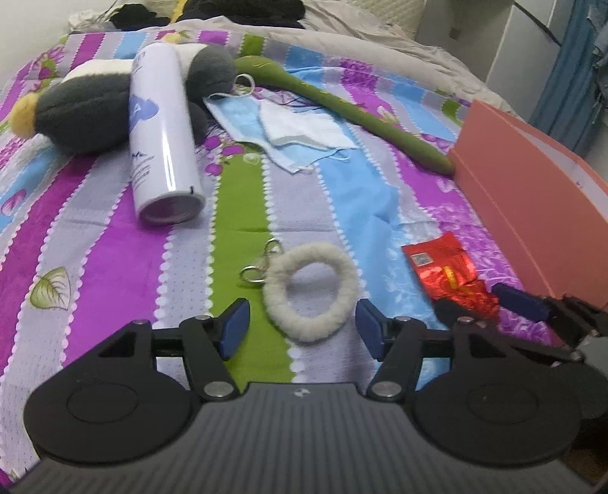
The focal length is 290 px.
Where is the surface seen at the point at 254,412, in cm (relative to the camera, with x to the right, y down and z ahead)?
(-1.0, 3.6, 5.0)

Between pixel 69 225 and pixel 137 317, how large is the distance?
12.9 cm

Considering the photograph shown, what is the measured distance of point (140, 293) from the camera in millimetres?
169

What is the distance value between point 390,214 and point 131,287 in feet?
0.764

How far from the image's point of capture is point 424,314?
0.199 metres

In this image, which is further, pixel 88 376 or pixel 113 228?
pixel 113 228

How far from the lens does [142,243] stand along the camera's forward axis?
0.653 feet

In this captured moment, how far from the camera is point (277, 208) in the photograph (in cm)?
25.8

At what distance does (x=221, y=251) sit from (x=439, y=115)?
1.925ft

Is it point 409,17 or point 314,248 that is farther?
point 409,17

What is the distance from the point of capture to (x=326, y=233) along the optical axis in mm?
243

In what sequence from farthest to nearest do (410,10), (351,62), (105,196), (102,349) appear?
(410,10)
(351,62)
(105,196)
(102,349)

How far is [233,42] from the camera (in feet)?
1.643

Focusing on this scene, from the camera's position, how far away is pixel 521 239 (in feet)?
0.791

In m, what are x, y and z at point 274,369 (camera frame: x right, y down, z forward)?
(-0.017, 0.076, 0.154)

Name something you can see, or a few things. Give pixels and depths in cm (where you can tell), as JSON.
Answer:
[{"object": "bed", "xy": [114, 274], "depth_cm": 17.3}, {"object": "fluffy ring", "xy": [309, 291]}]

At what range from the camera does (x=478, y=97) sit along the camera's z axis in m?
0.708

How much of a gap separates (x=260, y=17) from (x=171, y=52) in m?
0.735
